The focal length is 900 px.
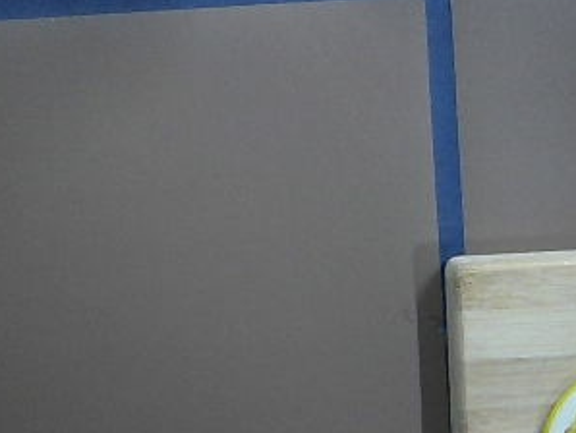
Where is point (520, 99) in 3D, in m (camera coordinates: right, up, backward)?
(0.089, 0.045, -0.344)

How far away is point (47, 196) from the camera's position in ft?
1.11

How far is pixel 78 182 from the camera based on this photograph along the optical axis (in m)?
0.34

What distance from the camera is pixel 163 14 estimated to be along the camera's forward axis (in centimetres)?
33.3

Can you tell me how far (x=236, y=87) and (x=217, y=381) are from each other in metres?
0.11

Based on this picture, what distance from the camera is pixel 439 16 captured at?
339mm

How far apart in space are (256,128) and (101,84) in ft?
0.20

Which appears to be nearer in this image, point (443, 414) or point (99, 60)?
point (99, 60)

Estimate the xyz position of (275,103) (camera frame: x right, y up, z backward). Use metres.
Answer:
(-0.005, 0.043, -0.339)

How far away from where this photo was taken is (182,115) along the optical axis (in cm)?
33.8

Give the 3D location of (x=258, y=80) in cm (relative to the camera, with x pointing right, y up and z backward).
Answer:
(-1.1, 5.2, -33.8)

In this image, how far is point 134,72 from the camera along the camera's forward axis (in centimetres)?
33.5

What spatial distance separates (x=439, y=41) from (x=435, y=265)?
0.281ft

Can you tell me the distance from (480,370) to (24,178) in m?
0.18

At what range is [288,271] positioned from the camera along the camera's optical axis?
0.35 meters

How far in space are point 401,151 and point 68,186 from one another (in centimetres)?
12.7

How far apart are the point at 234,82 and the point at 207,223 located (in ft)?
0.18

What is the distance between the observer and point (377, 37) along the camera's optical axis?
33.8 centimetres

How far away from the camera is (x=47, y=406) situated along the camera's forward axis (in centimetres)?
34.8
